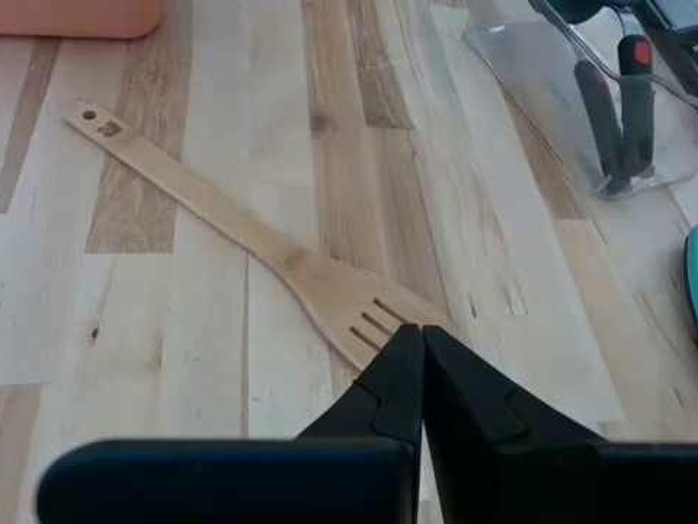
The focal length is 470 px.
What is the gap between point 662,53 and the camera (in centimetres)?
50.6

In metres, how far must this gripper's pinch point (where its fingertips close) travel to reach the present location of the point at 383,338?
0.166

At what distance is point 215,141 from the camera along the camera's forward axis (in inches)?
13.14

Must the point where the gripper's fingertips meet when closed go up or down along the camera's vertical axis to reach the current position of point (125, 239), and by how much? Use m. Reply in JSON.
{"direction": "up", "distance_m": 0.032}

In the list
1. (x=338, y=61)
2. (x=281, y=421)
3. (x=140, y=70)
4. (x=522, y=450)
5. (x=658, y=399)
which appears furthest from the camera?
(x=338, y=61)

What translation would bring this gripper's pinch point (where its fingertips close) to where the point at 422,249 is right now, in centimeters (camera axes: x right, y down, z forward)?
(3.2, -2.7, 20.6)

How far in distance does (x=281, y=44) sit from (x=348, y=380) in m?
0.292

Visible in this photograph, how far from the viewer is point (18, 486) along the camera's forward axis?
8.37 inches

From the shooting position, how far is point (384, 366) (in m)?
0.080

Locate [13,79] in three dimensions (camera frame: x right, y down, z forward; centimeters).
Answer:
(-22.8, -12.5, 33.5)

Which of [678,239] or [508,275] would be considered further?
[678,239]

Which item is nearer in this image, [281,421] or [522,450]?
[522,450]

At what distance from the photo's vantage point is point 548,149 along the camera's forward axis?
39.0 cm

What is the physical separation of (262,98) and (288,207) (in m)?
0.105

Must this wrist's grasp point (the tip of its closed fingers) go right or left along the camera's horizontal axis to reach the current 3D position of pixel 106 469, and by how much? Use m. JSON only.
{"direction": "left", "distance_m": 0.035}

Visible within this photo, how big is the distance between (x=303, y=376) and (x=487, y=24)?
1.309ft

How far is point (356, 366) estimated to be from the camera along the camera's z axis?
0.865 ft

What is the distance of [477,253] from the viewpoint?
32.0cm

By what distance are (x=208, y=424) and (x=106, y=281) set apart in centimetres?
9.9

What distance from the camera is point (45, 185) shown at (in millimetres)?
295

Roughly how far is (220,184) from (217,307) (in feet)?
0.294

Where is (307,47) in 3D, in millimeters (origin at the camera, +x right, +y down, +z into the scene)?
(-35, -183, 406)

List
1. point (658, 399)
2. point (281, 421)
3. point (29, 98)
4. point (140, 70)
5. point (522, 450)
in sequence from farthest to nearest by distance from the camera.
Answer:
point (140, 70), point (29, 98), point (658, 399), point (281, 421), point (522, 450)

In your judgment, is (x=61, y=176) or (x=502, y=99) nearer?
(x=61, y=176)

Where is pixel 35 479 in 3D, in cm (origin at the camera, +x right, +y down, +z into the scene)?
(-13.8, 9.6, 21.5)

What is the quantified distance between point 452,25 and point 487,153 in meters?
0.173

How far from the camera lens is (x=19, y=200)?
287mm
